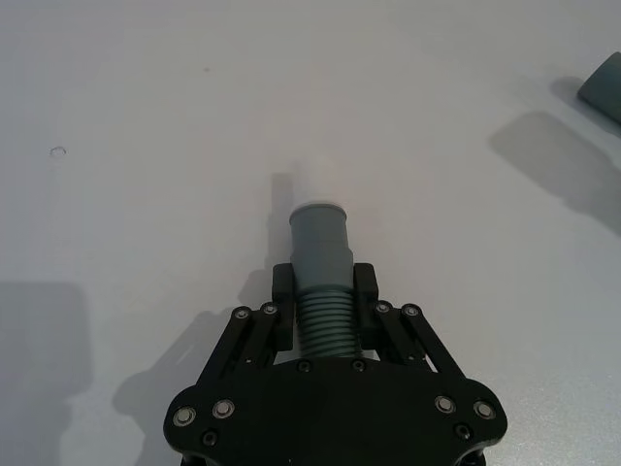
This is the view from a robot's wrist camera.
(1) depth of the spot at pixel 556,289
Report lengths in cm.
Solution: 19.0 cm
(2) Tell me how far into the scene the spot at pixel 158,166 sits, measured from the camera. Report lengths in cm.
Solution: 20.6 cm
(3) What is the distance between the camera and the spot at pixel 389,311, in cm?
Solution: 14.8 cm
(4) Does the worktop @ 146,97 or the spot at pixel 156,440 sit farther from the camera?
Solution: the worktop @ 146,97
